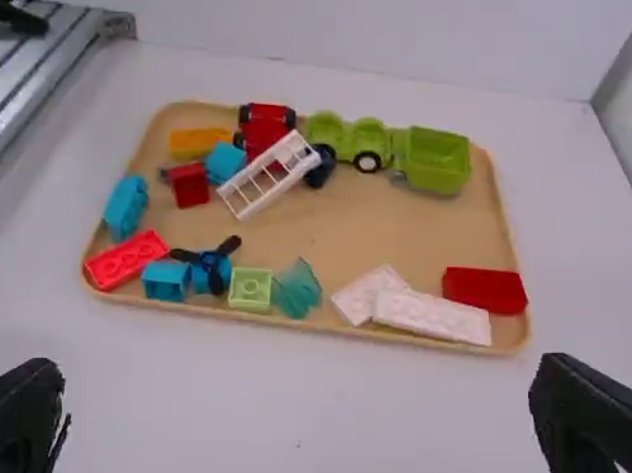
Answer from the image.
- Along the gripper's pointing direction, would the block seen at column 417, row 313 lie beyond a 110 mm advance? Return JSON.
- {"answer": true}
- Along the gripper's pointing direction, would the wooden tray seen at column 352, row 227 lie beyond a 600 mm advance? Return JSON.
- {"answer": false}
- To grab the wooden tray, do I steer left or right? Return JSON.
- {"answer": "right"}
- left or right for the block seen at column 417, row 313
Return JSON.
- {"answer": "right"}
